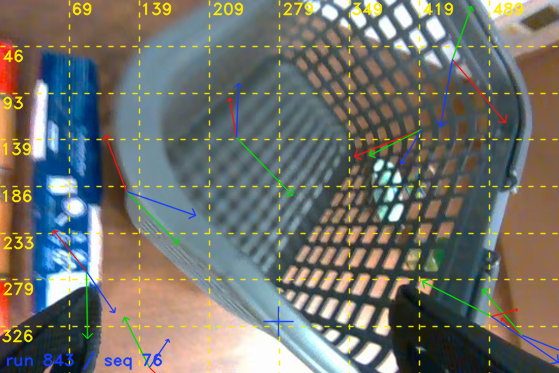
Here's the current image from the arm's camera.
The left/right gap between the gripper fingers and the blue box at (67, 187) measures 0.178 m left.
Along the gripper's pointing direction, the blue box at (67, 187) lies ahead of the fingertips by 0.213 m.
